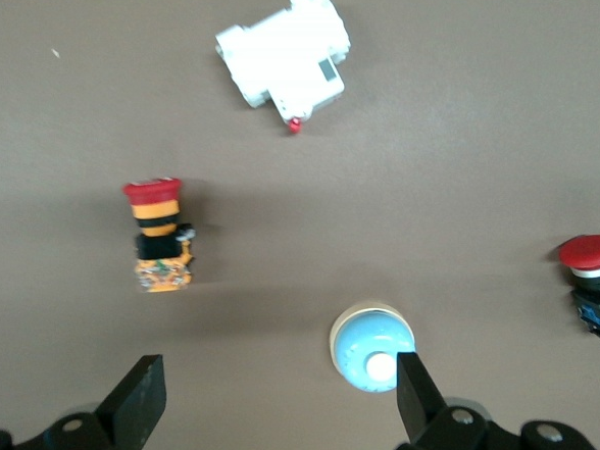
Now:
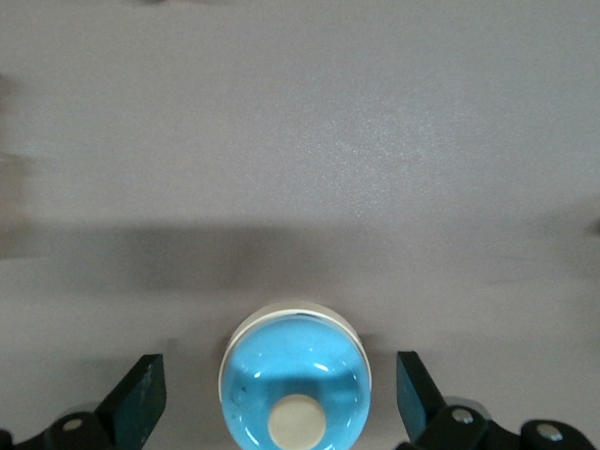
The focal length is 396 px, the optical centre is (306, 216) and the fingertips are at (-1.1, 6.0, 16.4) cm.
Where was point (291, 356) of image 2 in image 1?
[374, 333]
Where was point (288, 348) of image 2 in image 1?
[371, 329]
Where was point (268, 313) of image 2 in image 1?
[359, 310]
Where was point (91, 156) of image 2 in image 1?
[257, 225]
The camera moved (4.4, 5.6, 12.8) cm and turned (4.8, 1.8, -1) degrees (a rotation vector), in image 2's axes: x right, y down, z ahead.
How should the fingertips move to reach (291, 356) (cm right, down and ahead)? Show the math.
In image 1: (374, 333)
Lens distortion: small
With the camera's turn undone = (374, 333) rotated by (-4.8, -1.8, 1) degrees = (361, 371)
Disparity in x = 361 - 291 = 70 px
Pixels from centre = 361 - 306 = 55 px
Depth = (focal length * move right - pixels from centre * move ahead) / disparity = (396 * 4.4 - 55 * 12.8) / 70 = (1742.4 - 704) / 70 = 1038.4 / 70 = 14.8 cm
Right of the camera = (x - centre x) * depth / focal length = (291 - 306) * 14.8 / 396 = -0.6 cm
Down from the camera = (y - centre y) * depth / focal length = (356 - 216) * 14.8 / 396 = 5.2 cm
Offset = (right, down, depth) - fingertips = (-0.6, 5.2, 14.8) - (-1.1, 6.0, 16.4) = (0.5, -0.8, -1.6) cm
Would closing now pinch that exact spot? yes
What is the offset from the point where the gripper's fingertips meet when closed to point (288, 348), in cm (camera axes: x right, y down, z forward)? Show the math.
In image 1: (371, 329)
Lens distortion: small
With the camera's turn undone = (371, 329) rotated by (-4.8, -1.8, 1) degrees = (358, 366)
Disparity in x = 358 - 288 = 70 px
Pixels from centre = 358 - 306 = 52 px
Depth = (focal length * move right - pixels from centre * move ahead) / disparity = (396 * 4.4 - 52 * 12.8) / 70 = (1742.4 - 665.6) / 70 = 1076.8 / 70 = 15.4 cm
Right of the camera = (x - centre x) * depth / focal length = (288 - 306) * 15.4 / 396 = -0.7 cm
Down from the camera = (y - centre y) * depth / focal length = (348 - 216) * 15.4 / 396 = 5.1 cm
Offset = (right, down, depth) - fingertips = (-0.7, 5.1, 15.4) - (-1.1, 6.0, 16.4) = (0.4, -0.9, -1.0) cm
Would closing now pinch that exact spot? yes
